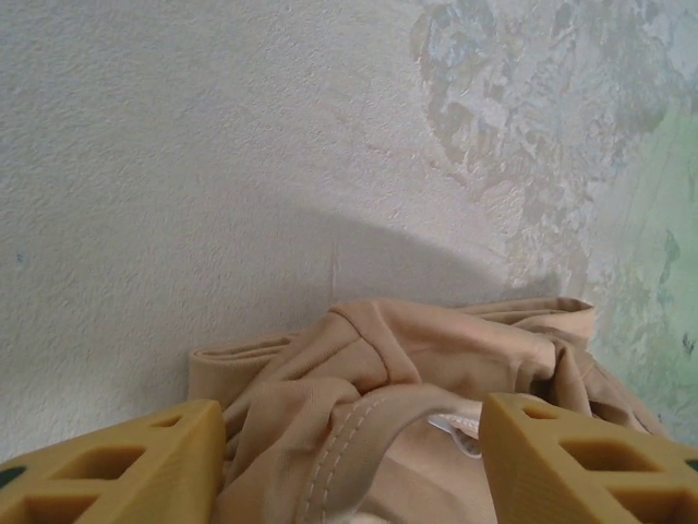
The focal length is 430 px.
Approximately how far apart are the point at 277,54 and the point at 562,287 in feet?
0.633

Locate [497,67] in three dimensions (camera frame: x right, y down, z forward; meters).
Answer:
(0.071, -0.089, 0.195)

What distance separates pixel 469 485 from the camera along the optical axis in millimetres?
147

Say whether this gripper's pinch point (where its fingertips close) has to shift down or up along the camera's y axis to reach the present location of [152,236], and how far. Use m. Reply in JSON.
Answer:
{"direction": "up", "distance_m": 0.040}

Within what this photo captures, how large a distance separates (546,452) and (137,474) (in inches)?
2.47

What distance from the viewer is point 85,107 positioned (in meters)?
0.105

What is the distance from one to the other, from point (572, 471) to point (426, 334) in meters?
0.087

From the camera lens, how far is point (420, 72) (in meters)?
0.168

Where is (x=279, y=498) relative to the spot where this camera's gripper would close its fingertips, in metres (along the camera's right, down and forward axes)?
(-0.014, 0.015, -0.007)

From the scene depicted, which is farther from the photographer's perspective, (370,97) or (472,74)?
(472,74)

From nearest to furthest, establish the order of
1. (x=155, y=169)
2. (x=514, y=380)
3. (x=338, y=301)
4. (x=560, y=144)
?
1. (x=155, y=169)
2. (x=338, y=301)
3. (x=514, y=380)
4. (x=560, y=144)

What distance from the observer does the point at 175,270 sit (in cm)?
11.9

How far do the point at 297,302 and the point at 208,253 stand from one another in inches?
1.33

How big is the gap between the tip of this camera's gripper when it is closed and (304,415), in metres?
0.012

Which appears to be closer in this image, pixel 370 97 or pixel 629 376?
pixel 370 97

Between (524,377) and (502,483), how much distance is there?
0.101 metres

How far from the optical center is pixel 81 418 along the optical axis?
10.8cm

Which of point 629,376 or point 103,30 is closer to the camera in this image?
point 103,30

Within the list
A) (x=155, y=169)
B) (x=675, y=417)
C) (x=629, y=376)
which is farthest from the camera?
(x=675, y=417)

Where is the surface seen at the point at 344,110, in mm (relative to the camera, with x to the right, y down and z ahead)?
(0, -52, 149)

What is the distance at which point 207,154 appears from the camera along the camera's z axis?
123 millimetres

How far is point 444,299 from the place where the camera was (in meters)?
0.182

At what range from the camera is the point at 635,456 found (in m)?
0.066

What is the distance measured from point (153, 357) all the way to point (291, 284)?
4.7 centimetres

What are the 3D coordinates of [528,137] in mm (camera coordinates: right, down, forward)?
(92, -61, 211)

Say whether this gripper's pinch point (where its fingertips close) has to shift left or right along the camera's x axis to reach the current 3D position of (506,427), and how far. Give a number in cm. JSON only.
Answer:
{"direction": "right", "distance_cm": 3.0}

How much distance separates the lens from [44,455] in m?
0.068
